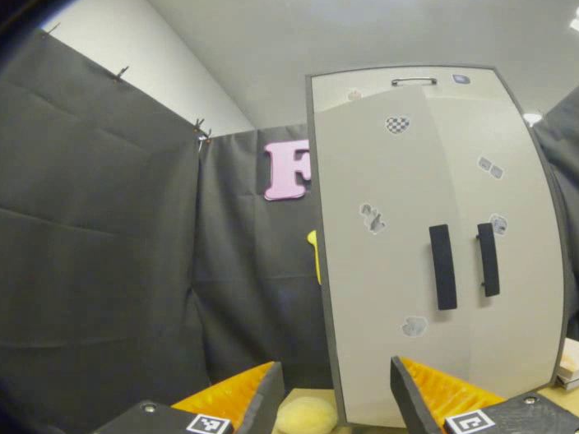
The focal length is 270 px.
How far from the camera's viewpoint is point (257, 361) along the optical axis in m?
0.914

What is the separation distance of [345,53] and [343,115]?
202.4 cm

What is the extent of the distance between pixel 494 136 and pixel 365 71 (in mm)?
387

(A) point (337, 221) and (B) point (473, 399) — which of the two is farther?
(A) point (337, 221)

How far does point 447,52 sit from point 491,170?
230.7 centimetres

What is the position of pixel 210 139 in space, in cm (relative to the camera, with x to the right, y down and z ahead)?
(-43.6, -47.3, 132.7)

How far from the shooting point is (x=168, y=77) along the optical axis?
153.5 centimetres

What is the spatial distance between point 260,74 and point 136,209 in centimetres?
207.5

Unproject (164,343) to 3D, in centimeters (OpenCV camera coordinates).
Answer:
(-47.4, 49.9, 77.1)

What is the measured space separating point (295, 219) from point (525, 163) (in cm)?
84.6

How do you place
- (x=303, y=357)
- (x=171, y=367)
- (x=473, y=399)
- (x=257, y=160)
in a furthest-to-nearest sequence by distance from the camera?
(x=257, y=160)
(x=303, y=357)
(x=171, y=367)
(x=473, y=399)

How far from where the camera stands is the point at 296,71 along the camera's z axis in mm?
2185

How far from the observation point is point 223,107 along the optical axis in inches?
91.32

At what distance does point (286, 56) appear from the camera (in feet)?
6.509

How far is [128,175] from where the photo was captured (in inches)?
33.21

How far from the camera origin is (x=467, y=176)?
1.333ft

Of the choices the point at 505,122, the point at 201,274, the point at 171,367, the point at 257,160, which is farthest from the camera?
the point at 257,160

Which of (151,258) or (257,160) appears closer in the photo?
(151,258)

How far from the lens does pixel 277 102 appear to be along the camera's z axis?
270.7 cm

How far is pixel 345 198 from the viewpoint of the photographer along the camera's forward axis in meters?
0.488

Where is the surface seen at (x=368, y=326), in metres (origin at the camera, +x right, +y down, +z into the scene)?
(0.135, 0.222, 0.414)

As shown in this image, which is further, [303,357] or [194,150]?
[194,150]

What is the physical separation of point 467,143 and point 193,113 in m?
1.985
